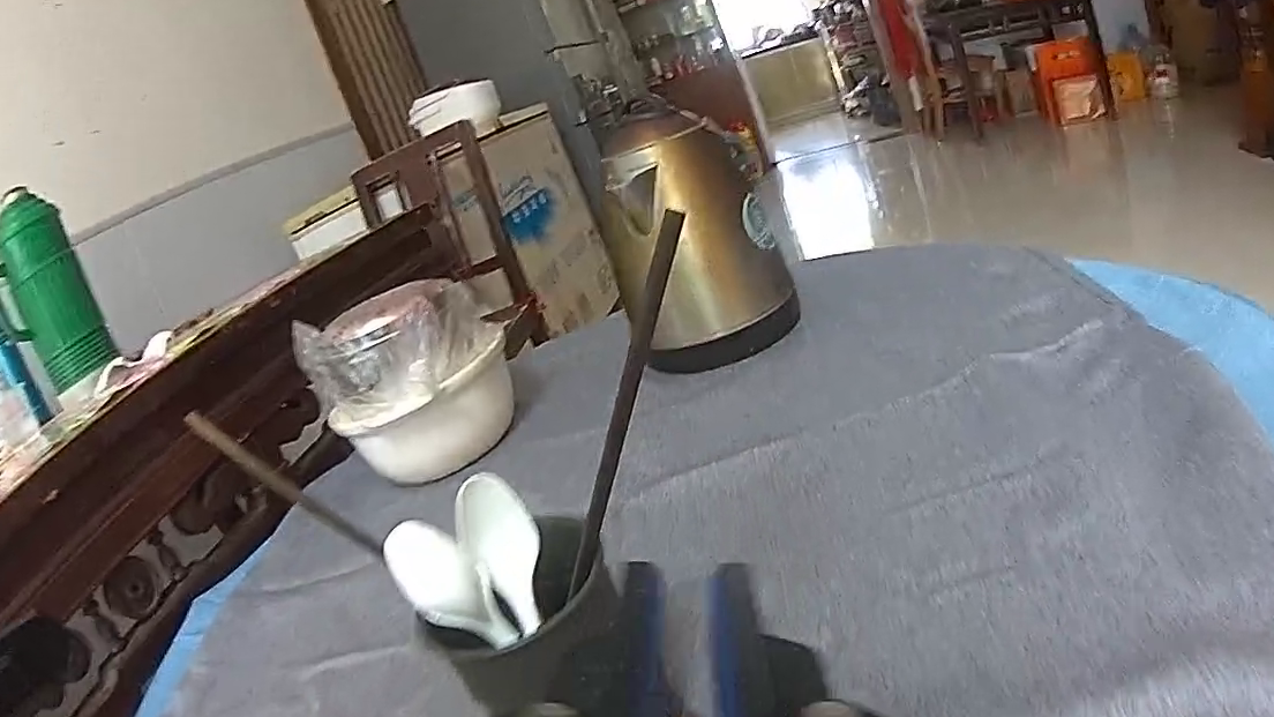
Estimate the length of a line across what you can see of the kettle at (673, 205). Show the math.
Actual size ~ 22.1 cm
Edges: (636, 116), (737, 360)
Size in pixels = sqrt((737 - 636)**2 + (360 - 116)**2) = 264 px
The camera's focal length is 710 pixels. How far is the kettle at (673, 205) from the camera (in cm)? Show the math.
Distance from the camera = focal length * actual size / size in pixels = 710 * 22.1 / 264 = 59.4 cm
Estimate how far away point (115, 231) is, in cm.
132.4
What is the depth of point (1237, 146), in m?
2.199
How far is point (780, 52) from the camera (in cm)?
435.1
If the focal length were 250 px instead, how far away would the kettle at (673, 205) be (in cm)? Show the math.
Distance from the camera = focal length * actual size / size in pixels = 250 * 22.1 / 264 = 20.9 cm
